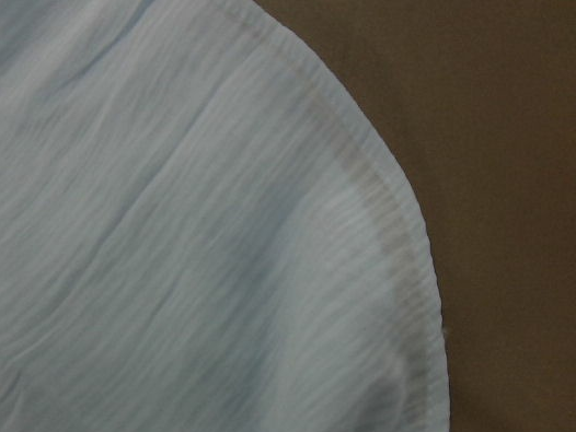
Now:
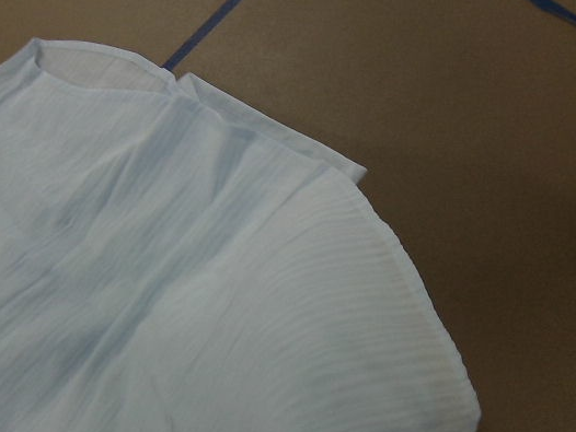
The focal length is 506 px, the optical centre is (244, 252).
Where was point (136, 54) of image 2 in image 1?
out of view
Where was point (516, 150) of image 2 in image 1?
out of view
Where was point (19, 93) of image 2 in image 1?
out of view
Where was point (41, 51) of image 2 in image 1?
out of view
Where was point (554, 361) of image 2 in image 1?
out of view
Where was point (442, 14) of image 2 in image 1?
out of view
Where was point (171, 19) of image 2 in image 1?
out of view
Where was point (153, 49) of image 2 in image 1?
out of view
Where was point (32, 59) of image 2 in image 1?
out of view
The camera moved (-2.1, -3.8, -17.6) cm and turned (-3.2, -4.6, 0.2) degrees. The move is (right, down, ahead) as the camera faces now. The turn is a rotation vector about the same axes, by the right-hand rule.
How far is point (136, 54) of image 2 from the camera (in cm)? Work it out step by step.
Match in image 1: out of view, so can't triangulate
Depth by eye ≈ 43.3 cm
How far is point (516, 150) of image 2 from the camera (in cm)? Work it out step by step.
Match in image 1: out of view, so can't triangulate
Depth by eye ≈ 33.6 cm
